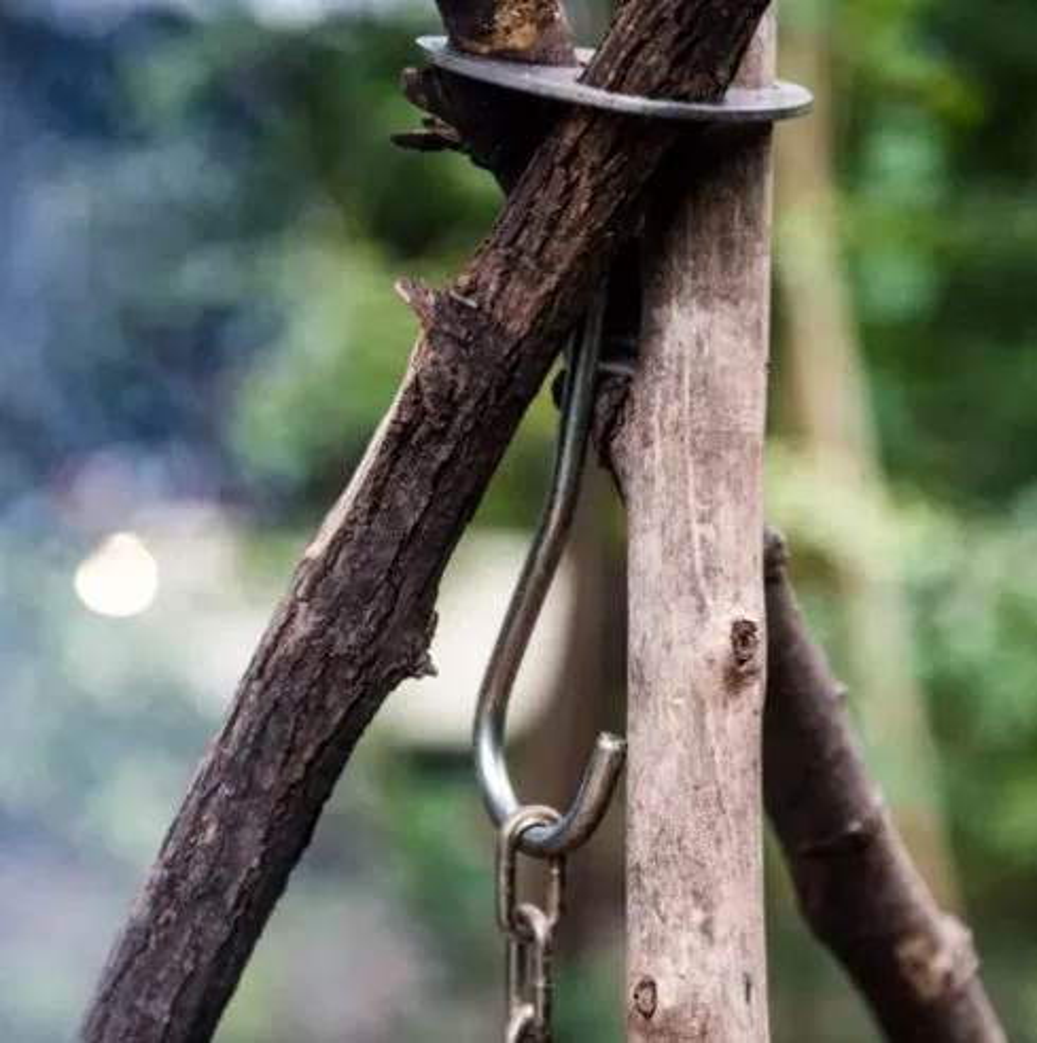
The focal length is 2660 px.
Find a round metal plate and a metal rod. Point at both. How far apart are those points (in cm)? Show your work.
Round metal plate: pixel (609, 100), depth ≈ 67.2 cm
Metal rod: pixel (529, 613), depth ≈ 73.7 cm
Offset across the image ≈ 13.4 cm
Depth offset = 73.7 - 67.2 = 6.5 cm
Straight-line distance = √(offset across the image² + depth offset²) = √(13.4² + 6.5²) = 14.9 cm
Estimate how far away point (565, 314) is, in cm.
70.1
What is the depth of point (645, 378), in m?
0.704
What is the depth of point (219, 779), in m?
0.734
